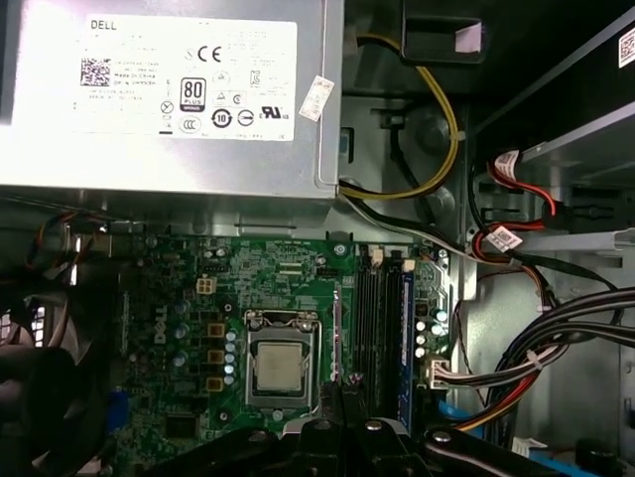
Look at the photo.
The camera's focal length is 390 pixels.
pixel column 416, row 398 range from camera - 265 mm.
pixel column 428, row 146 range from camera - 292 mm.
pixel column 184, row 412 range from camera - 271 mm.
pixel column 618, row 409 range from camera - 300 mm.
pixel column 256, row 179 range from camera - 136 mm.
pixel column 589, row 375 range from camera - 300 mm.
